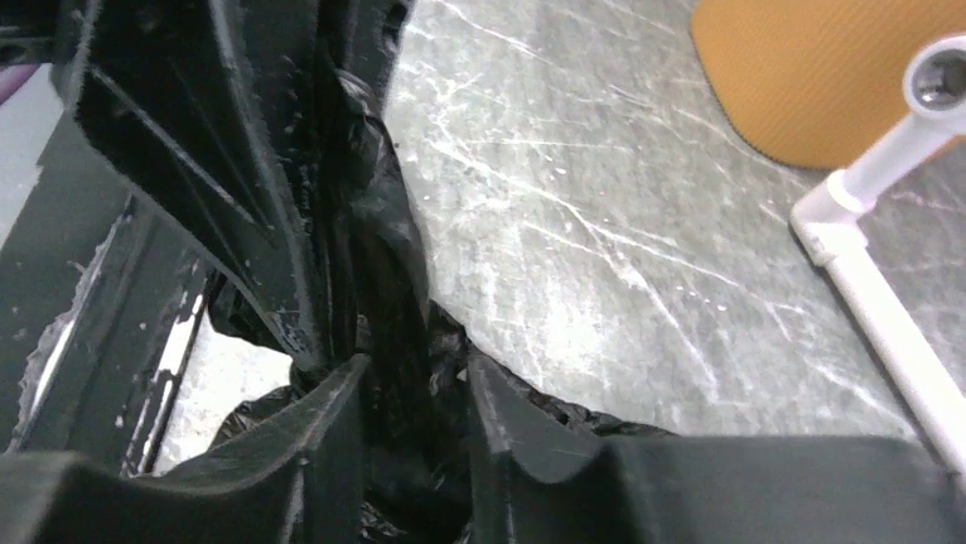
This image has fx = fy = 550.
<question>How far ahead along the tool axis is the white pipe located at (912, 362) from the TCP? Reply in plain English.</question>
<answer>Depth-wise, along the approach, the white pipe located at (912, 362) lies in front of the fingers by 10.7 centimeters.</answer>
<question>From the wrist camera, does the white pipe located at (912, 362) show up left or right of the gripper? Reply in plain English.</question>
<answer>To line up with the white pipe located at (912, 362), the gripper must shift right.</answer>
